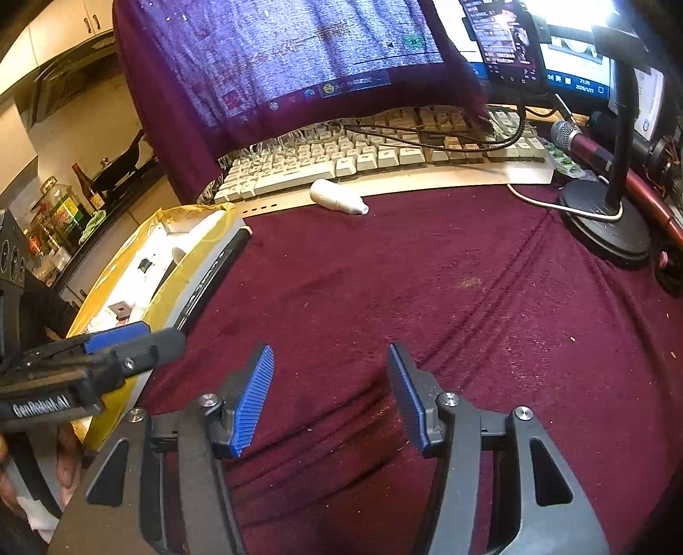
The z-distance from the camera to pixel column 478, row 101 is 0.185 meters.
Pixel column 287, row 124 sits 0.319 meters from the camera.
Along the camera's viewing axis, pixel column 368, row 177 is 0.267 meters out.
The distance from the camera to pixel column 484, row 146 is 0.214 meters.
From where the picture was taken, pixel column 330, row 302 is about 0.181 meters away.
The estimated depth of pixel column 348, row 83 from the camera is 0.270 meters.
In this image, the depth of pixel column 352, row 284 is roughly 0.185 meters.
